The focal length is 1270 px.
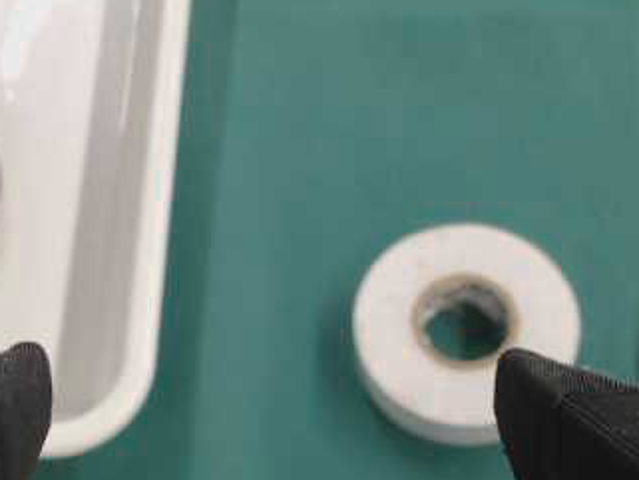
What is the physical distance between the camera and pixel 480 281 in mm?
446

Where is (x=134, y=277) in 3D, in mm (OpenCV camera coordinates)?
(-61, 13, 421)

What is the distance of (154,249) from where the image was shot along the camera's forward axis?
42.6 centimetres

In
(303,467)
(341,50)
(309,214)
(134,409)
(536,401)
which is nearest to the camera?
(536,401)

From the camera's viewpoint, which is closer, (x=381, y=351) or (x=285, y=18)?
(x=381, y=351)

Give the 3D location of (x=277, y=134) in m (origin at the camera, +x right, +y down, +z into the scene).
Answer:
(-0.016, -0.041, 0.500)

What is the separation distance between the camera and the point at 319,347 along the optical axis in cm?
45.5

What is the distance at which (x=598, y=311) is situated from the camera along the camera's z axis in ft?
1.512

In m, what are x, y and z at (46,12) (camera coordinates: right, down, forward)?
(-0.112, -0.094, 0.526)

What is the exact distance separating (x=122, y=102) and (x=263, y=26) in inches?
2.65

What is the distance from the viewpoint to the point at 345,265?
1.546 feet

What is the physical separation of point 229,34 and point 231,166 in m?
0.063

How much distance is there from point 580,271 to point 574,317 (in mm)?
35

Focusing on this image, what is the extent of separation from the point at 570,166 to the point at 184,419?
0.176 m

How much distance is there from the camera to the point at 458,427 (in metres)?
0.421

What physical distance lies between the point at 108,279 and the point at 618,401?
348 millimetres

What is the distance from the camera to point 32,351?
6.16 inches

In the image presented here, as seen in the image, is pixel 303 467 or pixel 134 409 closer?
pixel 134 409

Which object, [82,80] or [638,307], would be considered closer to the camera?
[638,307]

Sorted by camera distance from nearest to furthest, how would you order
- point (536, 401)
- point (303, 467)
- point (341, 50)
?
1. point (536, 401)
2. point (303, 467)
3. point (341, 50)

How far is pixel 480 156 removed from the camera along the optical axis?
494 mm

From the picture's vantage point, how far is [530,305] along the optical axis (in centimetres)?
44.1

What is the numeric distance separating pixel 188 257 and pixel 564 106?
0.159m
